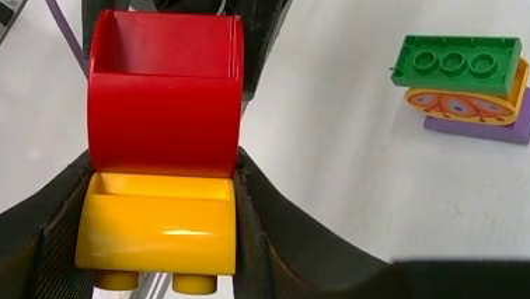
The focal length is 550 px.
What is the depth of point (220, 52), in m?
0.12
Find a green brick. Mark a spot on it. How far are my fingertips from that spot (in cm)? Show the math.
Where the fingertips would meet: at (167, 158), depth ≈ 14.9 cm
Green brick: at (445, 63), depth ≈ 31.9 cm
Forward = object depth - fingertip depth = 31.9 - 14.9 = 17.0 cm
Right of the fingertips ≈ 15.4 cm
Down from the fingertips ≈ -3.6 cm
Straight-line distance = √(forward² + right² + down²) = √(17.0² + 15.4² + (-3.6)²) = 23.2 cm
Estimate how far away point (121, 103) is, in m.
0.11
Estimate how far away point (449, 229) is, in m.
0.33
